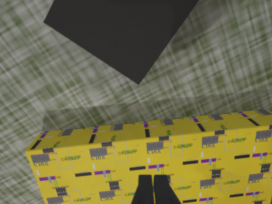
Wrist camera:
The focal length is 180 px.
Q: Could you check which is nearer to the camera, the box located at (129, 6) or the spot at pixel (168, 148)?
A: The box located at (129, 6).
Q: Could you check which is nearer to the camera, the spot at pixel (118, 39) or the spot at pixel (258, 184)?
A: The spot at pixel (118, 39).
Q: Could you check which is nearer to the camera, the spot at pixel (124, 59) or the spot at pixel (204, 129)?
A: The spot at pixel (124, 59).
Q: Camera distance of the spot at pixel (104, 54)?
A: About 5.4in.
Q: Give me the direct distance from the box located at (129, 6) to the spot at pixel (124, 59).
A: About 1.4in.
